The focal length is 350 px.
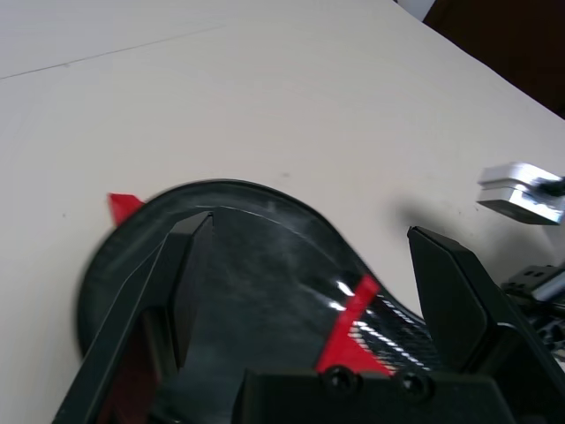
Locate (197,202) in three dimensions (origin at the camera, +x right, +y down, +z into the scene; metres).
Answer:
(-0.068, -0.009, 0.278)

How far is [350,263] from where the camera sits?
281 millimetres

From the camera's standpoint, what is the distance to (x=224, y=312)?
24.1 centimetres

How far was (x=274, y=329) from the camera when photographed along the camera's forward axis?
24.1cm

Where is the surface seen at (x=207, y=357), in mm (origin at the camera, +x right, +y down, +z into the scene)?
(-49, 92, 224)

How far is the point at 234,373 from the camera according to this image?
0.221 m

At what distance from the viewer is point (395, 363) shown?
0.823 feet

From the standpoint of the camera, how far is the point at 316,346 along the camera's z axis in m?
0.243

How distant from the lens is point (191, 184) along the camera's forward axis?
0.928 ft

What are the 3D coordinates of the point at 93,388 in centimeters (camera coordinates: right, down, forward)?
(-3.3, 3.1, 6.1)

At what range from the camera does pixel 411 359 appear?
254 mm

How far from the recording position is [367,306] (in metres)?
0.268

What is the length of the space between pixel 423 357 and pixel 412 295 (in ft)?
0.170
